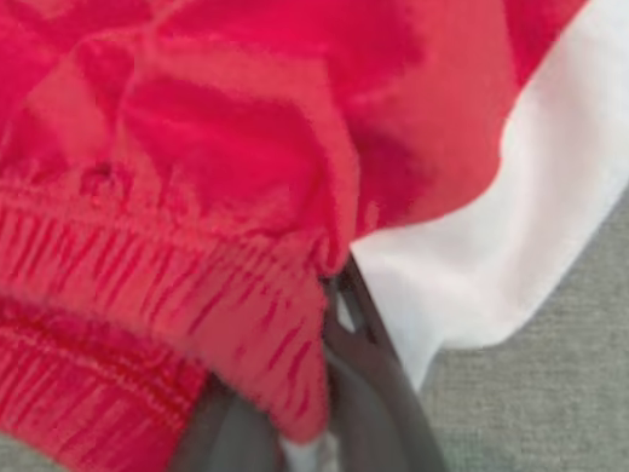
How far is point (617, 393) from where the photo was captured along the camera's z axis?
0.14 meters

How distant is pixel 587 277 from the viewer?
0.14m

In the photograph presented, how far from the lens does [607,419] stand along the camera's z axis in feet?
0.44

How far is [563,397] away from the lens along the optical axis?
0.14 meters

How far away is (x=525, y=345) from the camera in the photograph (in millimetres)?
137

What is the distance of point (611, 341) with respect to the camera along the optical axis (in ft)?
0.45
